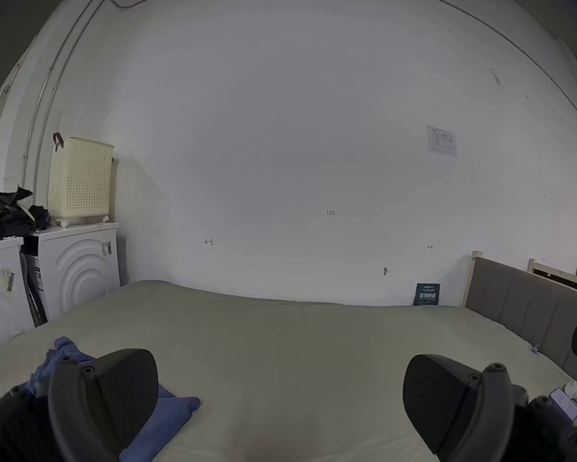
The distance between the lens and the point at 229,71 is 108.4 cm.
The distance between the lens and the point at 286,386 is 47.4 cm.
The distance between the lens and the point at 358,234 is 111.8 cm.
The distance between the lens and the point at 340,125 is 109.0 cm.
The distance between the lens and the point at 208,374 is 48.2 cm.
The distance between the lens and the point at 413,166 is 108.5 cm.
